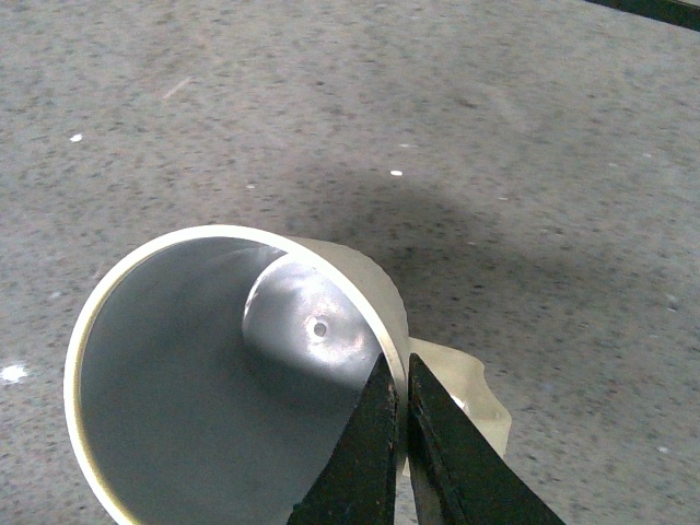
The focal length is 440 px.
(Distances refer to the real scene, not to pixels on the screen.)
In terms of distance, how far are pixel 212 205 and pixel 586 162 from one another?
0.619ft

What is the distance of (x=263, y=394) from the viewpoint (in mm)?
157

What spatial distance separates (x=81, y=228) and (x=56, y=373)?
8.2 centimetres

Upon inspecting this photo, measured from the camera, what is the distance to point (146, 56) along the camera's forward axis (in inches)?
9.33

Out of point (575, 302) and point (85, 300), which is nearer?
point (575, 302)

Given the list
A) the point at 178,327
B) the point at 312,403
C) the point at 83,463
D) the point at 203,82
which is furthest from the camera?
the point at 203,82

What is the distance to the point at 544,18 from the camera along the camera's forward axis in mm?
211

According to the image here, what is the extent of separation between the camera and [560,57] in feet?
0.690

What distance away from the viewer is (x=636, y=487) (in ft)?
0.667

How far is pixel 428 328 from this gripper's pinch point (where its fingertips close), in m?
0.120

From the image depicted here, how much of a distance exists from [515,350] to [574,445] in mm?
53

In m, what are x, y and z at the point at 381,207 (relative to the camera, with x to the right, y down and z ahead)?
(0.015, -0.031, 0.220)

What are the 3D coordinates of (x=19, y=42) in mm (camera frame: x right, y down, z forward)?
(-189, -129, 247)

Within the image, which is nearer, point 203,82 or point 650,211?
point 650,211

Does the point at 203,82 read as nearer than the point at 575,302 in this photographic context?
No

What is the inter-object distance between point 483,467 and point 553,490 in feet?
0.587

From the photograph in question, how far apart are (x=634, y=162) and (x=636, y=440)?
5.18 inches

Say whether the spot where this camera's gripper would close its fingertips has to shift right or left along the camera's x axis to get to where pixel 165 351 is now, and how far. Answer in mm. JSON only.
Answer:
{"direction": "left", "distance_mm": 62}

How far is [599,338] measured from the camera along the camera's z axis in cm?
20.6

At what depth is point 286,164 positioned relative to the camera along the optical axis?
22.6 cm

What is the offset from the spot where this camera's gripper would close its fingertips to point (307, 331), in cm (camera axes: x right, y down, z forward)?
(-2.4, 0.2, 6.7)

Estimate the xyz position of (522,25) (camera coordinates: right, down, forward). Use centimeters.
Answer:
(8.5, -11.9, 21.3)

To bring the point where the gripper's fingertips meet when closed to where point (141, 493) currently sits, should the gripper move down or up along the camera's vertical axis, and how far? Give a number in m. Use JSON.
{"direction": "down", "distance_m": 0.030}

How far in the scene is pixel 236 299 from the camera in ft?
0.530

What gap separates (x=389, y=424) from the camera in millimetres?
75

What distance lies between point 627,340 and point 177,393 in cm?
19.7

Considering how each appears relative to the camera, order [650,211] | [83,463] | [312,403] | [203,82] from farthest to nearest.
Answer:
[203,82] > [650,211] > [312,403] > [83,463]
